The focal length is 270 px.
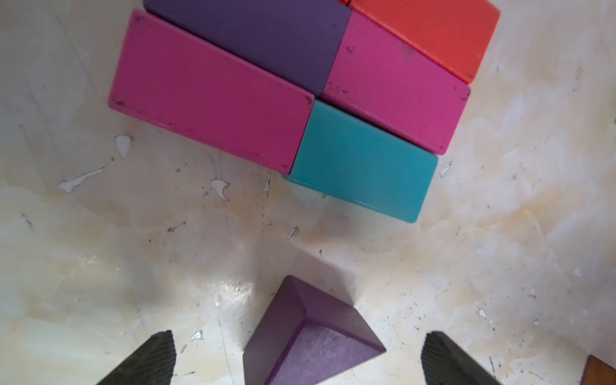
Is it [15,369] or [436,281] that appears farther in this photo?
[436,281]

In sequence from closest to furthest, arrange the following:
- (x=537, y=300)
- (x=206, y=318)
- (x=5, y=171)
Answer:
(x=5, y=171)
(x=206, y=318)
(x=537, y=300)

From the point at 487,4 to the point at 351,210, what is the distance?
0.093 m

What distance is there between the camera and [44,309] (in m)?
0.096

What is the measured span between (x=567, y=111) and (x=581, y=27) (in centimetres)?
3.9

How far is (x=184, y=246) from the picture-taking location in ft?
0.353

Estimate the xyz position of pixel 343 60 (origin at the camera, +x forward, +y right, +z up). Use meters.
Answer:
(0.098, 0.012, 0.044)

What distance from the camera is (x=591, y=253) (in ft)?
0.619

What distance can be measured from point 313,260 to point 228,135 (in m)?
0.066

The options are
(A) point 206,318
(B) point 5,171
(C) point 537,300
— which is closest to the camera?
(B) point 5,171

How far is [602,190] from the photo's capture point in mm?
179

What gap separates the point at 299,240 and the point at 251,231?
2.2 centimetres

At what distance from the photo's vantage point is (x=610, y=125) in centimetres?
17.0

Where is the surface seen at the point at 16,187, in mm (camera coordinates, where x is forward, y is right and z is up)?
(87, -98, 2)

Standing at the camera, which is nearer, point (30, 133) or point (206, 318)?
point (30, 133)

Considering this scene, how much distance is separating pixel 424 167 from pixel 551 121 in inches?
3.74

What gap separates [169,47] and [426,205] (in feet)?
0.414

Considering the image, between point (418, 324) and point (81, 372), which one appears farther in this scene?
point (418, 324)

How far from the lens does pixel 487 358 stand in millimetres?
178

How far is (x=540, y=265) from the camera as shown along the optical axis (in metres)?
0.176

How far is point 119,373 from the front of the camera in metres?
0.071

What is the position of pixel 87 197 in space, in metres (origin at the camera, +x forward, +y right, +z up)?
(0.094, -0.079, -0.002)

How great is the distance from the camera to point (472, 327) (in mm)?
168
